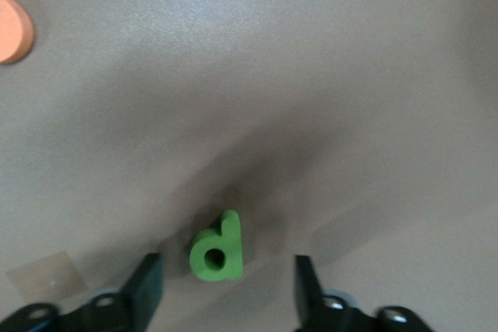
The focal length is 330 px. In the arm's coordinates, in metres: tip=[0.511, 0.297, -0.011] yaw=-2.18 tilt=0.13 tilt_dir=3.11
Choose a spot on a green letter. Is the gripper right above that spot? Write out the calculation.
Green letter: pixel (217, 247)
Spot straight below the gripper: (230, 268)
Gap right in the picture ≈ -0.005 m
Gap up in the picture ≈ 0.018 m
Picture right, in the arm's axes = (cos(yaw), sin(yaw)) = (cos(-2.18), sin(-2.18)) = (-0.572, -0.820)
Picture up, in the arm's axes = (-sin(yaw), cos(yaw)) = (0.820, -0.572)
Move = gap right * picture right + gap up * picture up = -0.005 * (-0.572, -0.820) + 0.018 * (0.820, -0.572) = (0.018, -0.006) m
Target = tip + move = (0.511, 0.297) + (0.018, -0.006) = (0.529, 0.291) m
Length of the move = sqrt(0.018^2 + (-0.006)^2) = 0.019 m
Lined up (within 0.02 m)? 0.019 < 0.02, so yes
